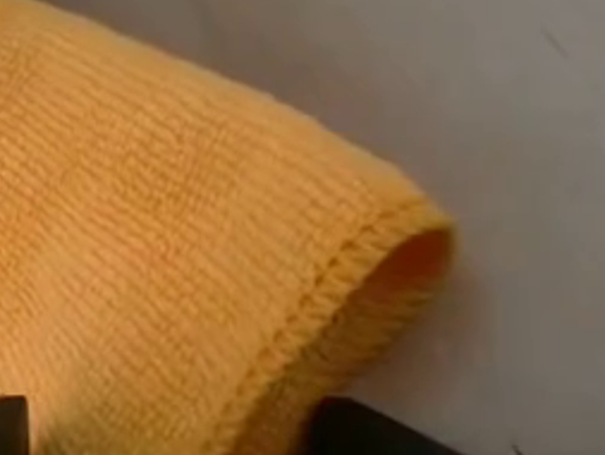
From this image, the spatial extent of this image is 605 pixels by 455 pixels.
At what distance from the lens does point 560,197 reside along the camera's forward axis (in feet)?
0.33

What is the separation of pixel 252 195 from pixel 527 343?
0.119ft

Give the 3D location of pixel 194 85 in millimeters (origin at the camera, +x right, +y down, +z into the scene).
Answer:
(-15, -20, 110)

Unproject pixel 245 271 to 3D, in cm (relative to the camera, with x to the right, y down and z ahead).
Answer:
(-0.7, 0.5, 9.6)

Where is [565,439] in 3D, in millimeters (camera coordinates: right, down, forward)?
(28, 23, 92)

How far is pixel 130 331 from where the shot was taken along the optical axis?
0.328ft

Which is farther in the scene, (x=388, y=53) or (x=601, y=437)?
(x=388, y=53)

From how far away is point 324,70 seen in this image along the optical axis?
11.8 cm

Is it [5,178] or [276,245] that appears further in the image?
[5,178]

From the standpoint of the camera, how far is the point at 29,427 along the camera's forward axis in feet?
0.34

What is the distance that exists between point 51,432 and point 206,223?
3.6 cm

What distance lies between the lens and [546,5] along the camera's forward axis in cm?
10.8

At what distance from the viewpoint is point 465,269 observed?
10.1 centimetres

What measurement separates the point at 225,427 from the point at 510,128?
0.05 metres

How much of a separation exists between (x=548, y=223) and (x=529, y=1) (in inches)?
1.16

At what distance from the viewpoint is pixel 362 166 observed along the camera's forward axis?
0.10 m

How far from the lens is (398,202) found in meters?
0.09

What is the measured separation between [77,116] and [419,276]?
0.187ft

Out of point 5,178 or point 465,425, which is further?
point 5,178

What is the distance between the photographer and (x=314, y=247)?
0.304ft

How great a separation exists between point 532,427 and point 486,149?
34mm
